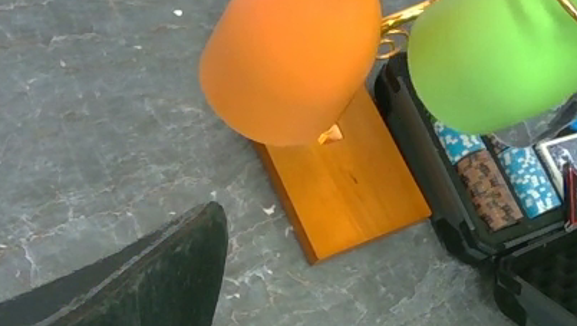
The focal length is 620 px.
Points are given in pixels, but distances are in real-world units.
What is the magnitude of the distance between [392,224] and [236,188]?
13.3 cm

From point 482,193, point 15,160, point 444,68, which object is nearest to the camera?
point 444,68

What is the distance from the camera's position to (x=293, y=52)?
0.294 m

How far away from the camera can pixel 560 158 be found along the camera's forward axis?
57.1 centimetres

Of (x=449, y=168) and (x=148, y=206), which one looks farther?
(x=449, y=168)

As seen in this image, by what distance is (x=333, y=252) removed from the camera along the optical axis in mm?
500

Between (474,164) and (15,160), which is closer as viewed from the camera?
(15,160)

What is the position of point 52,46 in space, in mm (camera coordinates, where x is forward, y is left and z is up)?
(534, 181, 92)

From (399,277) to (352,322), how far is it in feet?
0.198

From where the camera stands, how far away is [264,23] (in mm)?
294

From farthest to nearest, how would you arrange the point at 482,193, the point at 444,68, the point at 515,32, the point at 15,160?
the point at 482,193
the point at 15,160
the point at 444,68
the point at 515,32

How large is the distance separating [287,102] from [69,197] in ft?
0.761

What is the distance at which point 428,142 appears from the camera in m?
0.543

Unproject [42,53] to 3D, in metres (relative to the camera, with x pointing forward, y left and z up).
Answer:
(0.529, 0.187, 0.086)

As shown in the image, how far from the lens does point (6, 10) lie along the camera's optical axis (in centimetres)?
53.8

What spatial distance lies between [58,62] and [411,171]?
1.004 ft

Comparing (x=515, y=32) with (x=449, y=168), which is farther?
(x=449, y=168)

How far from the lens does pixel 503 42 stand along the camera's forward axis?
28.4cm

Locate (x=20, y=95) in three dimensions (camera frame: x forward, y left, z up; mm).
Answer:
(508, 193, 51)

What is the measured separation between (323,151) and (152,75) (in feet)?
0.508

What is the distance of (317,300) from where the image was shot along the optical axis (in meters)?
0.499

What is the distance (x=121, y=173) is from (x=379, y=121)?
8.84 inches

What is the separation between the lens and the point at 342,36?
29.1 centimetres
